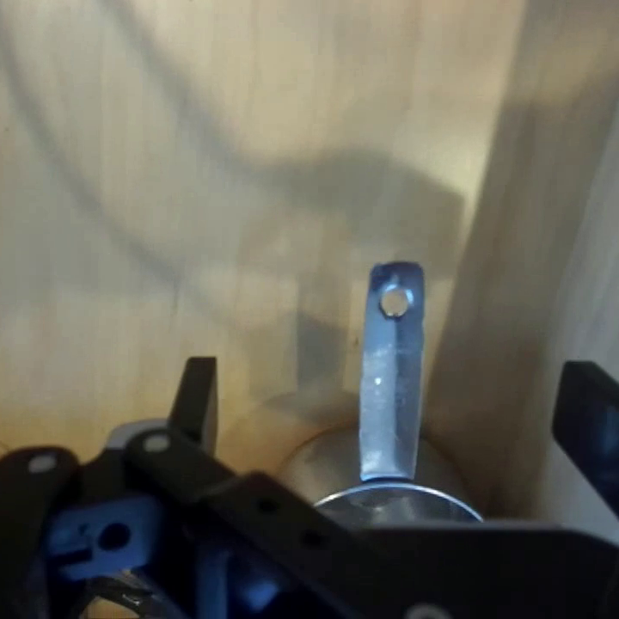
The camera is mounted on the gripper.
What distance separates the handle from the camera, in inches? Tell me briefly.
The distance from the camera to the handle is 6.4 inches.
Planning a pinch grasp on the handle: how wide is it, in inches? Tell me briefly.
Side to side, the width of the handle is about 0.6 inches.
